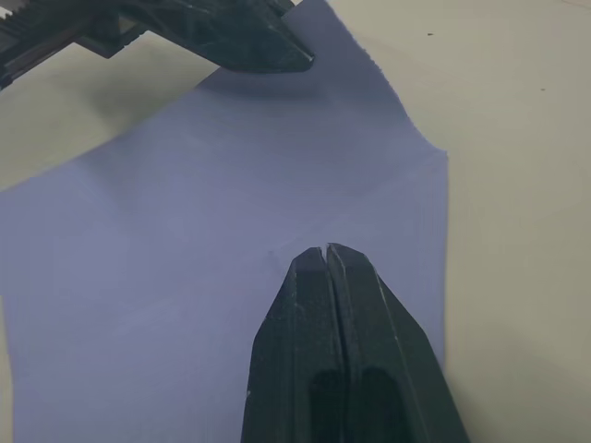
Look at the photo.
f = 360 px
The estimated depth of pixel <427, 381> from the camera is 57 mm.
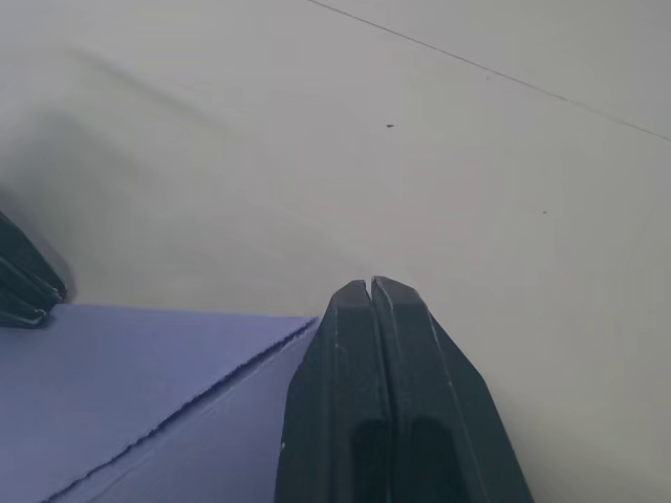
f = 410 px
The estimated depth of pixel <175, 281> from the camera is 110 mm.
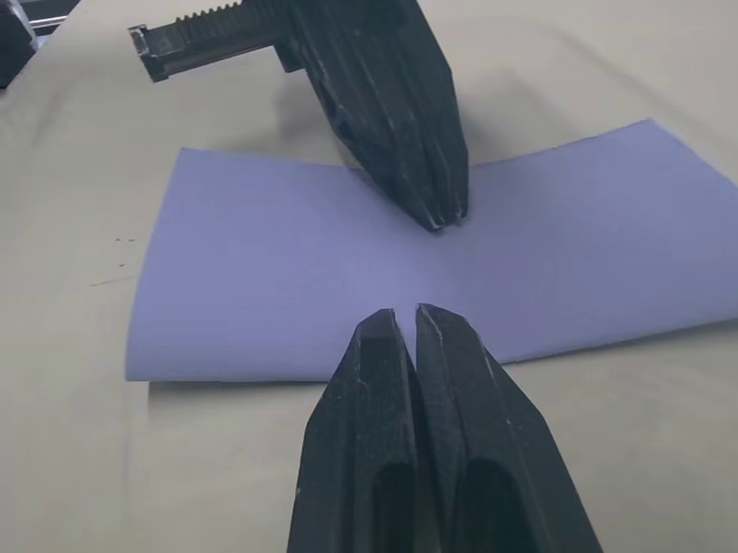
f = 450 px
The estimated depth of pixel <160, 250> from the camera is 112 mm.
